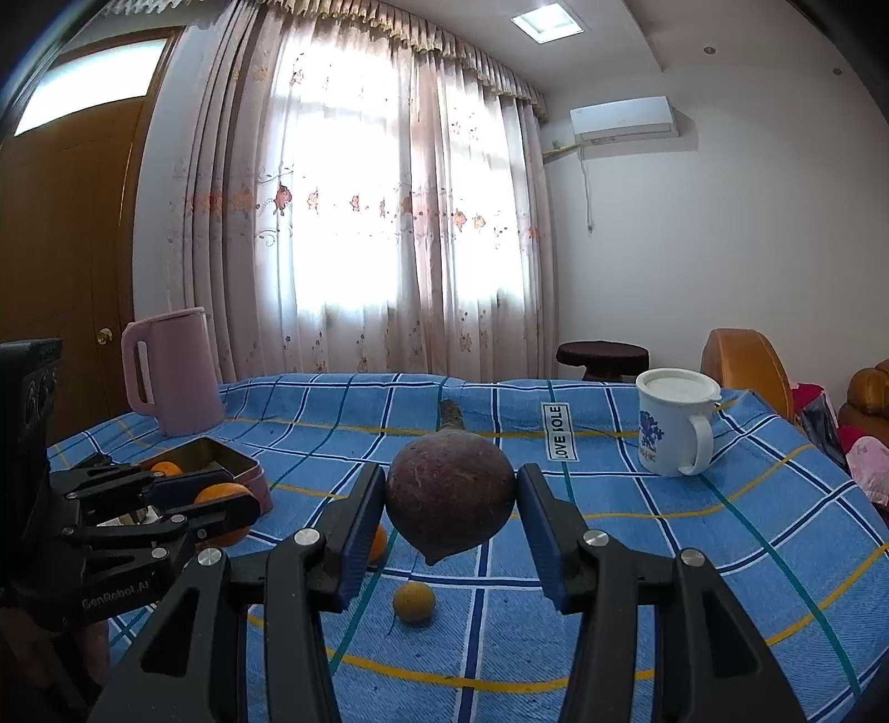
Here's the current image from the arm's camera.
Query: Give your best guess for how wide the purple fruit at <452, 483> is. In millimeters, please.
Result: 44 mm
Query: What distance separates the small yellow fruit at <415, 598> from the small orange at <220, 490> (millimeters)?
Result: 128 mm
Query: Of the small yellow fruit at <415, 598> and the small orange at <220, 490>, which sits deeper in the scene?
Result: the small yellow fruit
